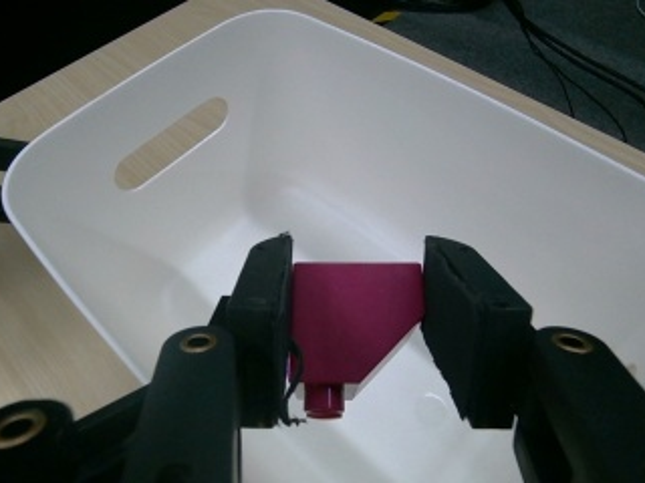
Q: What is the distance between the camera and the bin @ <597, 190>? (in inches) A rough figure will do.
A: Looks like 7 in.
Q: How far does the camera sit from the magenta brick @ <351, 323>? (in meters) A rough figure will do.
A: It's about 0.10 m away.
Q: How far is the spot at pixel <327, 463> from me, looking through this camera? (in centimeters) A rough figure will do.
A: Maybe 25 cm.
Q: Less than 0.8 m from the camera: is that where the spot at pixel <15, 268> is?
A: yes
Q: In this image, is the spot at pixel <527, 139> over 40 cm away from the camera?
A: no
